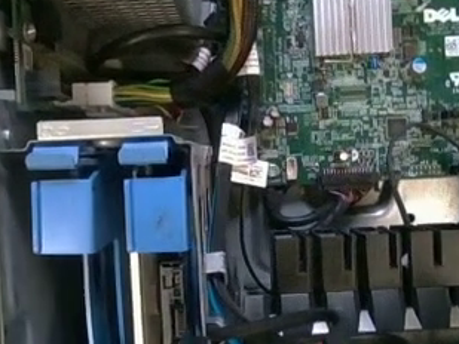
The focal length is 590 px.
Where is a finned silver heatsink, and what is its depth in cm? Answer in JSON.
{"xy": [352, 25], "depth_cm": 32.7}
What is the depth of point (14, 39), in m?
0.217
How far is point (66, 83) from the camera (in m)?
0.229
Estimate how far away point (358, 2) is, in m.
0.328
